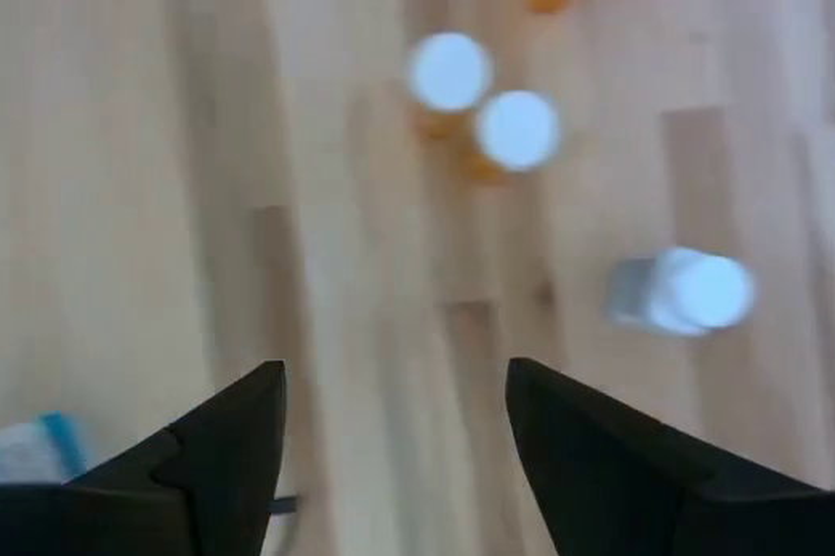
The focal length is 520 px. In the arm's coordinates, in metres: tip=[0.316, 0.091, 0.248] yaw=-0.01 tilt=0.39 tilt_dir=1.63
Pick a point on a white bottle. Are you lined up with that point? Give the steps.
White bottle: pixel (683, 294)
Spot straight below the gripper: (375, 338)
Offset right in the image: about 0.166 m
Offset up in the image: about 0.026 m
Image right, in the arm's axes = (cos(yaw), sin(yaw)) = (cos(-0.01), sin(-0.01)) = (1.000, -0.010)
Image up, in the arm's axes = (-sin(yaw), cos(yaw)) = (0.010, 1.000)
Move = offset right * image right + offset up * image up = 0.166 * (1.000, -0.010) + 0.026 * (0.010, 1.000) = (0.166, 0.024) m
Goal = tip + move = (0.316, 0.091) + (0.166, 0.024) = (0.482, 0.115) m
Length of the move = sqrt(0.166^2 + 0.024^2) = 0.168 m
Lined up (within 0.02 m)? 0.168 >= 0.02, so no
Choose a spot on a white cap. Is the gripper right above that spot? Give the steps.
White cap: pixel (451, 64)
Spot straight below the gripper: (375, 338)
Offset right in the image: about 0.044 m
Offset up in the image: about 0.160 m
Image right, in the arm's axes = (cos(yaw), sin(yaw)) = (cos(-0.01), sin(-0.01)) = (1.000, -0.010)
Image up, in the arm's axes = (-sin(yaw), cos(yaw)) = (0.010, 1.000)
Move = offset right * image right + offset up * image up = 0.044 * (1.000, -0.010) + 0.160 * (0.010, 1.000) = (0.046, 0.160) m
Goal = tip + move = (0.316, 0.091) + (0.046, 0.160) = (0.362, 0.251) m
Length of the move = sqrt(0.046^2 + 0.160^2) = 0.166 m
Lined up (within 0.02 m)? 0.166 >= 0.02, so no
